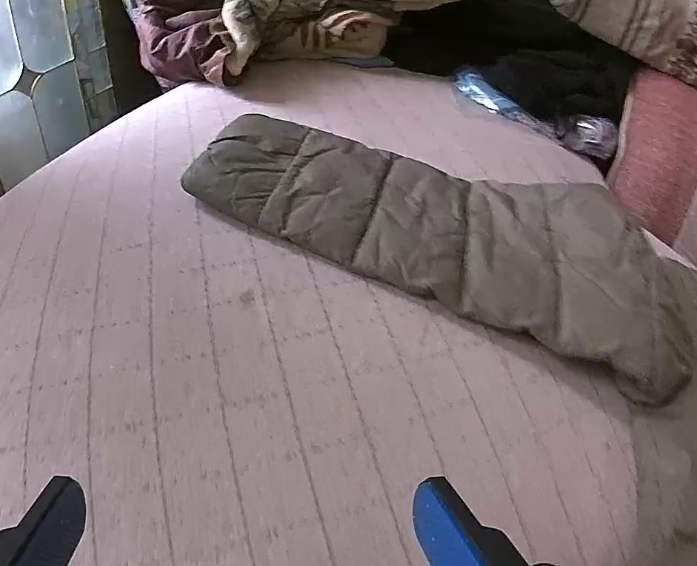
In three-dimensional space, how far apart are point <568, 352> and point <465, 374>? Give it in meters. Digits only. 0.075
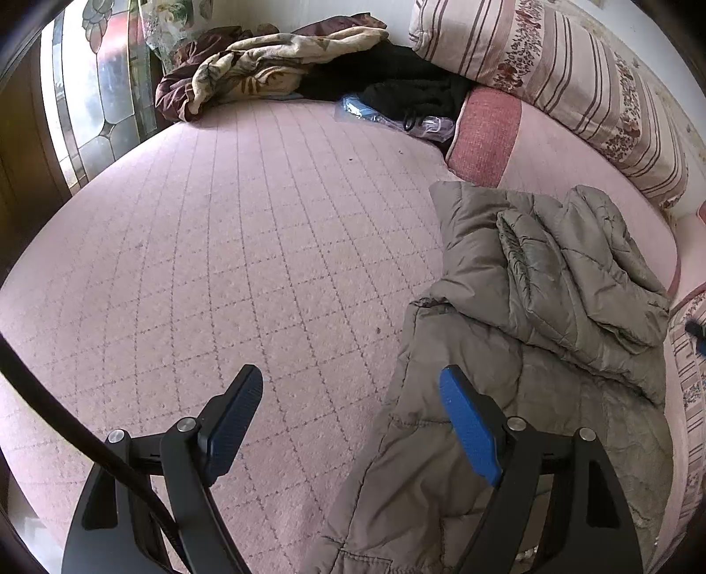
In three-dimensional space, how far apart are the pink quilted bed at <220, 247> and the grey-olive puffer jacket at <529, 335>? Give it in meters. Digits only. 0.308
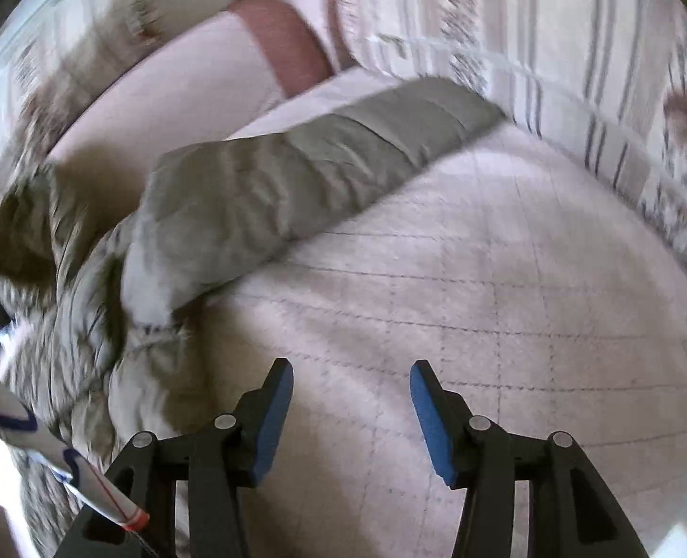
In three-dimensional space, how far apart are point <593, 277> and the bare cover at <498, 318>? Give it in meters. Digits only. 0.092
